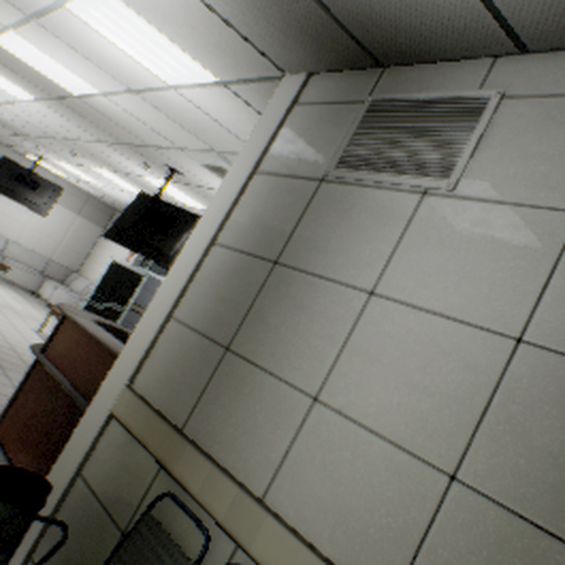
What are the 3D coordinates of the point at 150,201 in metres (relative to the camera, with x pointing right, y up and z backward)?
(-1.70, 1.10, -9.95)

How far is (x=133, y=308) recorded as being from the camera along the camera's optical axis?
63.2 feet

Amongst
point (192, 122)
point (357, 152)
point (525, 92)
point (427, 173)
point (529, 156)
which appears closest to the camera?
point (529, 156)

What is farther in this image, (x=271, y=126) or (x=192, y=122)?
(x=192, y=122)

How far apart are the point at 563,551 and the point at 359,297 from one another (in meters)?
1.41

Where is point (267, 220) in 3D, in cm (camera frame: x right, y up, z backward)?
(-5, 33, -379)

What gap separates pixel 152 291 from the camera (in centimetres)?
1948

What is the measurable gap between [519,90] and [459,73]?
1.46 feet

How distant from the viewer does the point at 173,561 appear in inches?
113

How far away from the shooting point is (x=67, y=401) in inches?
219

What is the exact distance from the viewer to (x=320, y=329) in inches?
117

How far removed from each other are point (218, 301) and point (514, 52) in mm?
1957

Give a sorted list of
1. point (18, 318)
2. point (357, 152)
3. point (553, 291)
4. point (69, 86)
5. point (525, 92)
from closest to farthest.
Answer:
point (553, 291)
point (525, 92)
point (357, 152)
point (69, 86)
point (18, 318)

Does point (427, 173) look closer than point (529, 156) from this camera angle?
No

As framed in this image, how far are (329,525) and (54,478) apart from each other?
7.46 feet

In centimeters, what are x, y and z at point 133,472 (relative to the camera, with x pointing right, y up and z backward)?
(-70, -95, -359)

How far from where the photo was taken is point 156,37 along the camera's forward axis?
5.18 metres

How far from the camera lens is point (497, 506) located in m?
1.90

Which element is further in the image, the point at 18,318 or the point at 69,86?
the point at 18,318

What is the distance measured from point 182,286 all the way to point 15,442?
2684 millimetres

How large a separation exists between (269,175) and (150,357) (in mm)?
1225

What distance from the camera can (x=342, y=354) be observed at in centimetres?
277

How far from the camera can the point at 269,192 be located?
3.92 metres
